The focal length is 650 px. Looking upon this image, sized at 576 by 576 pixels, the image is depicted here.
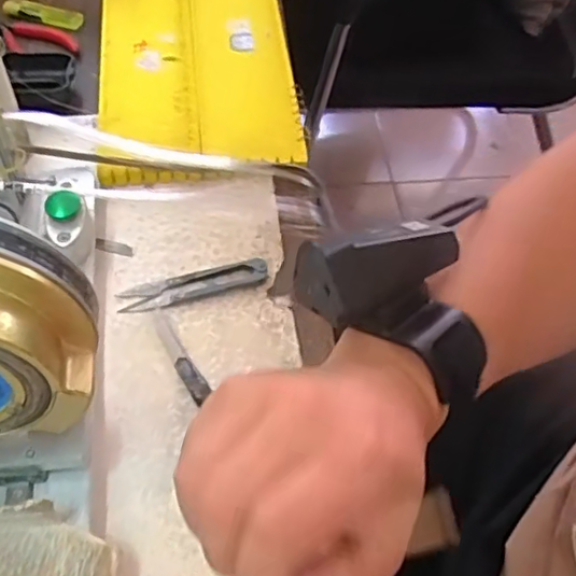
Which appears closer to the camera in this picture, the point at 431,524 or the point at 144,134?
the point at 431,524

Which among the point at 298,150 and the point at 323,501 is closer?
the point at 323,501

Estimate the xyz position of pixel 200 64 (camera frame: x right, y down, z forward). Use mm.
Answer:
(-77, -193, 568)

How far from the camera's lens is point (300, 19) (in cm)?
89.4

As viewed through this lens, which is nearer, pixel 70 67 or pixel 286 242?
pixel 286 242

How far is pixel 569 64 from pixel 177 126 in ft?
2.43

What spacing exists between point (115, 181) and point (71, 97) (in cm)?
11.2

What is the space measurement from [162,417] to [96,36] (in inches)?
15.19

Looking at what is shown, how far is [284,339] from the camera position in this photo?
425 mm

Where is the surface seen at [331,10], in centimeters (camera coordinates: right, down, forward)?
(5.2, -36.3, 89.1)

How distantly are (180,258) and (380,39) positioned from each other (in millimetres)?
557

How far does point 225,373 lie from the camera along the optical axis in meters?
0.41

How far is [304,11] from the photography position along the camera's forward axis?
888 mm

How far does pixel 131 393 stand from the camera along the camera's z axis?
0.39 meters

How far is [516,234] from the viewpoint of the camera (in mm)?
346

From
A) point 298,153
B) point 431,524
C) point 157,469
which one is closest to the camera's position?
point 431,524

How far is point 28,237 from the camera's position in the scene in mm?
226

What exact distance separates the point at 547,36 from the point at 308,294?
0.88 metres

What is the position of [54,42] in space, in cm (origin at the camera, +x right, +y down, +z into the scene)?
(-21.5, -22.5, 58.4)

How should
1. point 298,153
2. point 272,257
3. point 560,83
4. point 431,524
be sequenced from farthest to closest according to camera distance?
point 560,83, point 298,153, point 272,257, point 431,524

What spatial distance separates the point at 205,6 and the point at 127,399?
40.0cm

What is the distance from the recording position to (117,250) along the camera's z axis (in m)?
0.46

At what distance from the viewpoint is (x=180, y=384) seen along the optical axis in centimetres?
39.8
